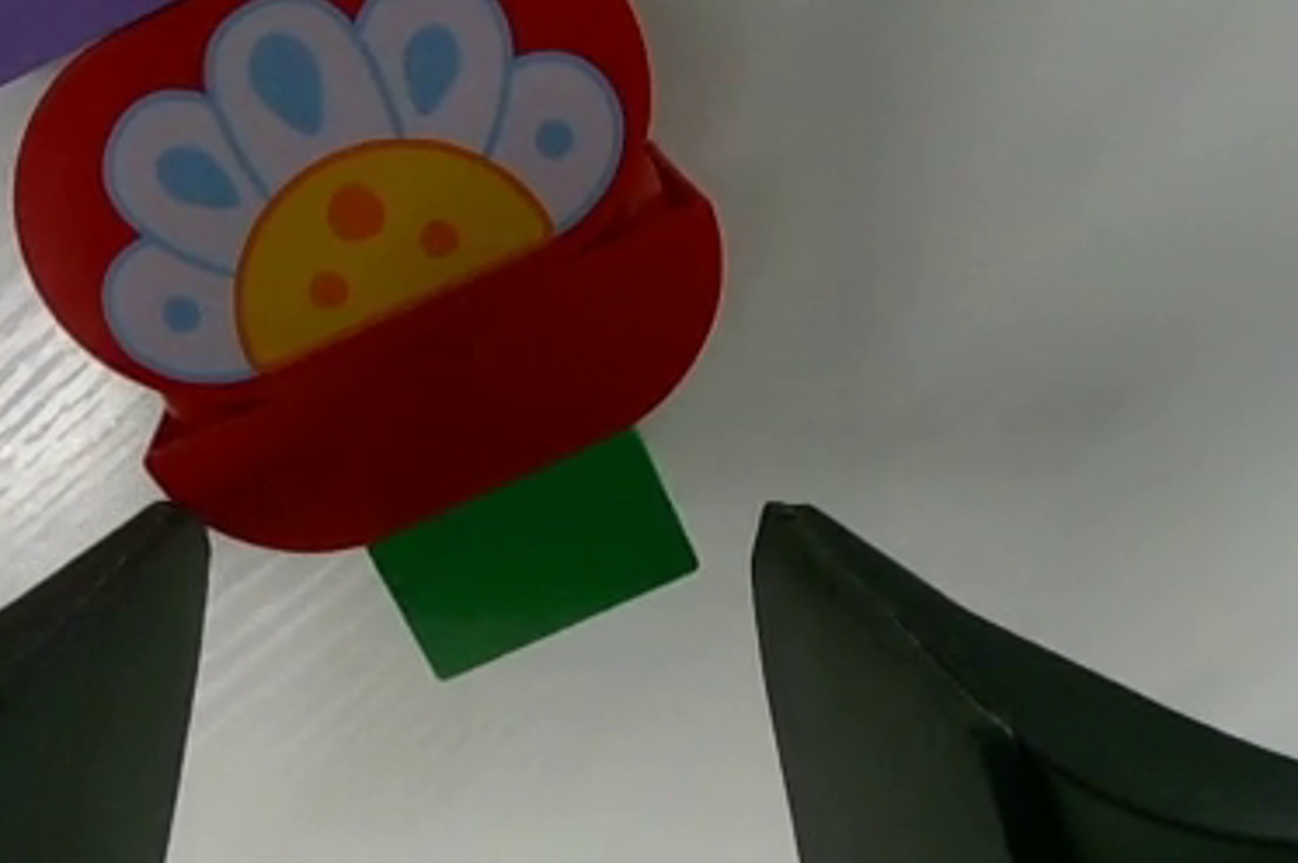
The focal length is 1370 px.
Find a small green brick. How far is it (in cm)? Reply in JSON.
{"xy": [579, 541], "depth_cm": 14.7}
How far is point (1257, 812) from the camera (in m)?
0.069
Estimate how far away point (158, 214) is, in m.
0.128
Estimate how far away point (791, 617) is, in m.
0.135
